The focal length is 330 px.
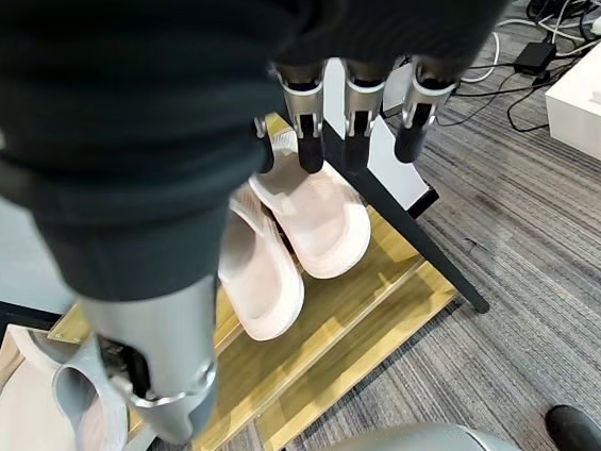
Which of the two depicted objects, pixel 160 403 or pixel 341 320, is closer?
pixel 160 403

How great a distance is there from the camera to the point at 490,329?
0.625 metres

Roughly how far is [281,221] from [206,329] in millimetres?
307

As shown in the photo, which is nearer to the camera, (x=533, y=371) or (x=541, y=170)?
(x=533, y=371)

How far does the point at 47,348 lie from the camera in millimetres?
503

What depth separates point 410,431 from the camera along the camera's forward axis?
16.0 cm

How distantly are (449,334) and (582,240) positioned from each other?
28.3 centimetres

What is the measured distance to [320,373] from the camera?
2.215 feet

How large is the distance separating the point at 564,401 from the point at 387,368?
0.946ft

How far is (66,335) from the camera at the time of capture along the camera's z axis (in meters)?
0.520

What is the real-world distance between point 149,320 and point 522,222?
2.515ft

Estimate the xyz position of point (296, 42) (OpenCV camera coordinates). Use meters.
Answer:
(-0.001, -0.033, 0.062)

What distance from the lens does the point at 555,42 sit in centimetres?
78.3

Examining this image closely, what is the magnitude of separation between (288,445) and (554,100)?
852 millimetres

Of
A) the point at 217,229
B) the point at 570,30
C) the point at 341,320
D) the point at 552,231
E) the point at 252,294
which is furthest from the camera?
the point at 570,30

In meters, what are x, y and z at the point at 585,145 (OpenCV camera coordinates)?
(0.525, -0.148, 0.635)

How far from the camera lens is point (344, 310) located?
1.703 ft

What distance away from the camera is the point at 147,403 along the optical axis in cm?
7.4

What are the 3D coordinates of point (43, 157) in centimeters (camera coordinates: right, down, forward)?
(-3.3, -0.9, 4.3)

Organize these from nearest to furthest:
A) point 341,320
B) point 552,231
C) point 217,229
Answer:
point 217,229
point 341,320
point 552,231

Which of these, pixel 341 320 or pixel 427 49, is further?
pixel 341 320

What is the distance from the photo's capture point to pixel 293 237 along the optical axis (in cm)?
36.0

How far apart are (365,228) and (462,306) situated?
0.446 m
